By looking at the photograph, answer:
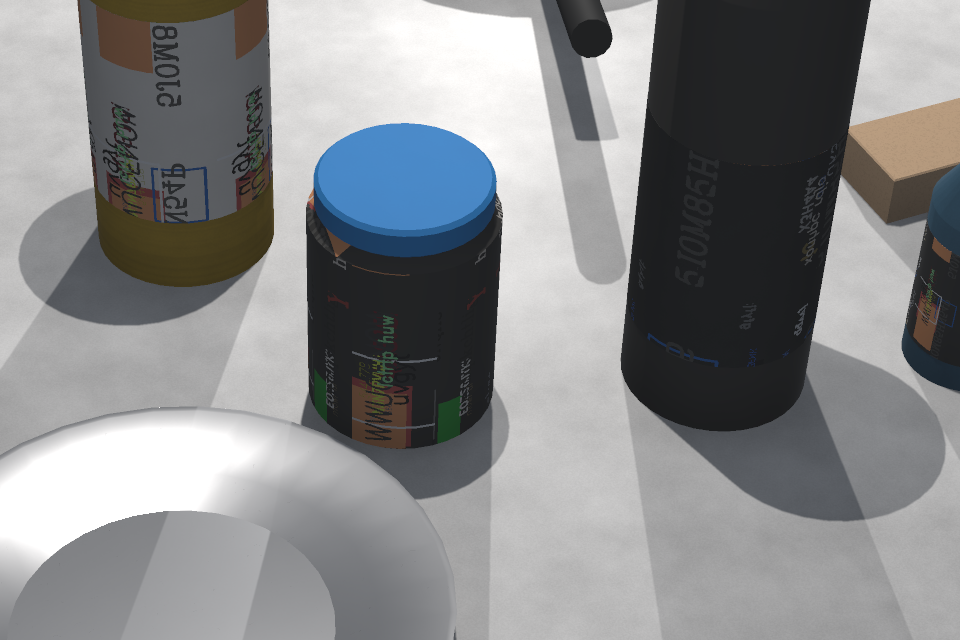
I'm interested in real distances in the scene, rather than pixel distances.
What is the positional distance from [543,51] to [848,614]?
0.431 meters

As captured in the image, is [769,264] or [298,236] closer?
[769,264]

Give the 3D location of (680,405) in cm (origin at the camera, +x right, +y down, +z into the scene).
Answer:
(9.2, 3.9, 108.5)

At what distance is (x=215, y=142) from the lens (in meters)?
1.101

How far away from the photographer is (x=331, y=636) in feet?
3.223

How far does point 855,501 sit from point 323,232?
0.269 m

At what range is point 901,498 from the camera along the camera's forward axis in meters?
1.061

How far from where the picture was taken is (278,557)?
3.329 ft

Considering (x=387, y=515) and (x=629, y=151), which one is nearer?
(x=387, y=515)

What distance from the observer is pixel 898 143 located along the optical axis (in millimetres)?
1214

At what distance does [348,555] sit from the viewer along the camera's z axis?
1.011 m

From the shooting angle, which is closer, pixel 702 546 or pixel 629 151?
pixel 702 546

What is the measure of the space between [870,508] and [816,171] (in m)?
0.161

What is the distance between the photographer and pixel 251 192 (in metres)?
1.137

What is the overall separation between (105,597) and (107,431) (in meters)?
0.088

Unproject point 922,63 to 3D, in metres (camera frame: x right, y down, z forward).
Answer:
(0.248, -0.144, 1.321)

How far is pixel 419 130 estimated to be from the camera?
3.414ft
